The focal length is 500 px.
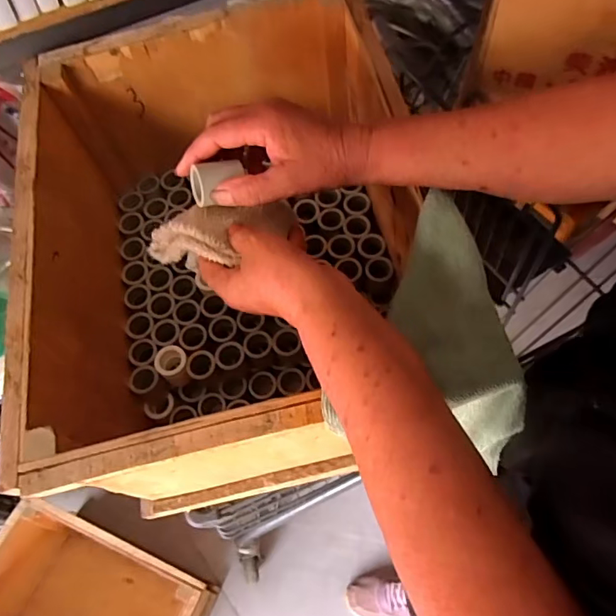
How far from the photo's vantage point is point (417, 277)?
33.7cm

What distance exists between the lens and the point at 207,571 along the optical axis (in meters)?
1.15

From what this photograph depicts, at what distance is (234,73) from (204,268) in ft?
0.93

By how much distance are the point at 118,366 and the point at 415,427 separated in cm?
36.4

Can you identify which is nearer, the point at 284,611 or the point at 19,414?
the point at 19,414

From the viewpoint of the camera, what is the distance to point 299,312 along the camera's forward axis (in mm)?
306

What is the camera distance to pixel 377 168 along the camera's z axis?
0.37 metres

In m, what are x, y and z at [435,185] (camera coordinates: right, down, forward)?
(0.094, -0.090, 0.370)

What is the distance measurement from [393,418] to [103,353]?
341mm

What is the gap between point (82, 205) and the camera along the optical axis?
20.74 inches

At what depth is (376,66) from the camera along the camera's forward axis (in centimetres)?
44.5

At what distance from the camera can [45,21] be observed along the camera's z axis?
0.49 meters

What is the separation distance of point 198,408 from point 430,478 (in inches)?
14.11

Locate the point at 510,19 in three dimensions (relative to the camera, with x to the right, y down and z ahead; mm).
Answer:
(184, -261, 458)

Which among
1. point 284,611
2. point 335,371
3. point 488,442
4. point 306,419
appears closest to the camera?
point 335,371

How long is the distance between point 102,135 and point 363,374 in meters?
0.47

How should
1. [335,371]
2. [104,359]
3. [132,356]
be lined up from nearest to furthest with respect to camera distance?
[335,371] → [104,359] → [132,356]

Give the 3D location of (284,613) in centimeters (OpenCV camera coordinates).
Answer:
(-5.4, 70.0, 111.8)

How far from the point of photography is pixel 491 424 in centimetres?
34.1

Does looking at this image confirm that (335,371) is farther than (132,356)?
No

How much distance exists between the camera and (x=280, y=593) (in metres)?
1.14
